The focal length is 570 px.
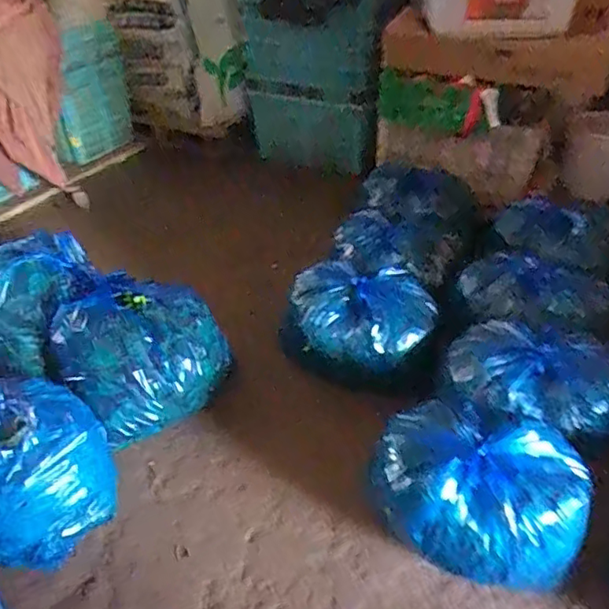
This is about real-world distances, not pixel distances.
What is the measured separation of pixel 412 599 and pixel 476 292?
85.3cm

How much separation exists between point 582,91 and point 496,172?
0.407m

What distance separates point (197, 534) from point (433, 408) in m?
0.620

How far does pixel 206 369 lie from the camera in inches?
61.17

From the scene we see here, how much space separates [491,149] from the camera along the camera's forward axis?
2.234 m

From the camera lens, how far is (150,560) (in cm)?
128.5

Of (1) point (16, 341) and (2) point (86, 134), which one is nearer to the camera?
(1) point (16, 341)

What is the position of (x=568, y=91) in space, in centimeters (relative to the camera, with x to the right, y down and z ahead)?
(96.8, -78.0, 210.5)

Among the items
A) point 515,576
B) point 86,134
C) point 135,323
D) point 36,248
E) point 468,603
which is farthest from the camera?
point 86,134

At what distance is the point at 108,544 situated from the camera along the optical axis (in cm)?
131.8

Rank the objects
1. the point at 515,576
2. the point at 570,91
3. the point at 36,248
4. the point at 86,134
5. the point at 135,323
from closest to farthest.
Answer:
the point at 515,576, the point at 135,323, the point at 36,248, the point at 570,91, the point at 86,134

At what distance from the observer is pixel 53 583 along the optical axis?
4.018 ft

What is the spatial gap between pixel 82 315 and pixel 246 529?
675 millimetres

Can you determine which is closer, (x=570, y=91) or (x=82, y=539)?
(x=82, y=539)

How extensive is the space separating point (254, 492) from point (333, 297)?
559 millimetres

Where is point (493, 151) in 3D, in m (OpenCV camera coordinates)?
(0.738, -0.597, 2.241)

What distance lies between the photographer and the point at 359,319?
64.26 inches

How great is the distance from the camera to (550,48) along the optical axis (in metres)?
1.981

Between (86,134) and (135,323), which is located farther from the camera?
(86,134)

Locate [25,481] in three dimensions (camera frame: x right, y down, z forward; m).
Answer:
(-0.570, 0.361, 1.174)

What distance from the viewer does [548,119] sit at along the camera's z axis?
7.125ft

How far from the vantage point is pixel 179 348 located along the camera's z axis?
153.4 cm

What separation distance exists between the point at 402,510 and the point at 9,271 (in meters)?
1.222
